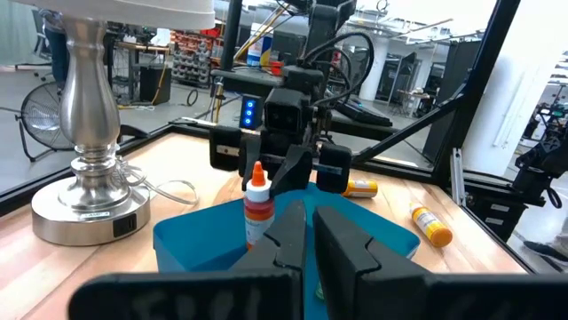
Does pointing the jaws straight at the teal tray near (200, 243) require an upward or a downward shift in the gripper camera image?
Down, as the camera sees it.
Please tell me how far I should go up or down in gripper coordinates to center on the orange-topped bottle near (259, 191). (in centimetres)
It's 7.2 cm down in the gripper's frame.
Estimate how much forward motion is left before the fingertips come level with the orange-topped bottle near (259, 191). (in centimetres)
Approximately 16.8 cm.
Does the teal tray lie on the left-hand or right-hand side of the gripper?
Left, that's it.
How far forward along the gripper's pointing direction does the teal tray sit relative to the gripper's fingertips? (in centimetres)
Approx. 19.2 cm.
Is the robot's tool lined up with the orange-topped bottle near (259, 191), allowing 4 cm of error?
No
